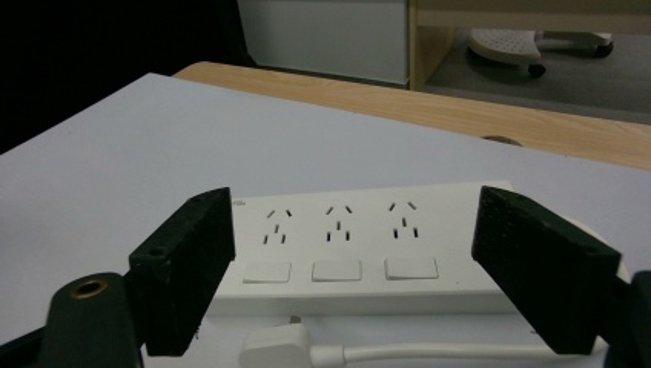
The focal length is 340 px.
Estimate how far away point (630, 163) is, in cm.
28.4
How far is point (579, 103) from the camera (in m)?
1.298
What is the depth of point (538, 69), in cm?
149.6
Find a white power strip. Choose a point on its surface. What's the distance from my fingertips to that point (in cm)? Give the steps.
Where the fingertips would meet: pixel (351, 203), depth ≈ 11.2 cm
White power strip: pixel (355, 252), depth ≈ 21.1 cm
Forward = object depth - fingertip depth = 21.1 - 11.2 = 9.9 cm
Right of the fingertips ≈ 1.0 cm
Down from the fingertips ≈ 3.7 cm
Distance = √(forward² + right² + down²) = √(9.9² + 1.0² + 3.7²) = 10.6 cm
